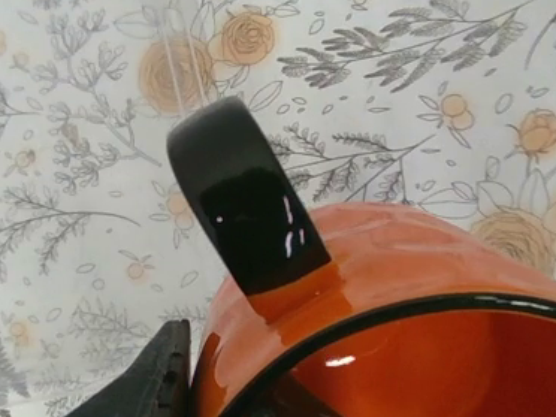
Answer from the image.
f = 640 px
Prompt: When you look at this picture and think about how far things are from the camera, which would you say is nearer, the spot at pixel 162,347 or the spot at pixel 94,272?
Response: The spot at pixel 162,347.

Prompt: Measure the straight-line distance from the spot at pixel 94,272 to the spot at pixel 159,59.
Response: 11.6 centimetres.

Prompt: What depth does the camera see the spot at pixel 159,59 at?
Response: 33.3 centimetres.

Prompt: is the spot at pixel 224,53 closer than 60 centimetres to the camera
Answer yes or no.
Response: Yes.

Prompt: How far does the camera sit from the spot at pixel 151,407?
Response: 8.9 centimetres.

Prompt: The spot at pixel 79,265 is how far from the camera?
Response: 33.5 centimetres.

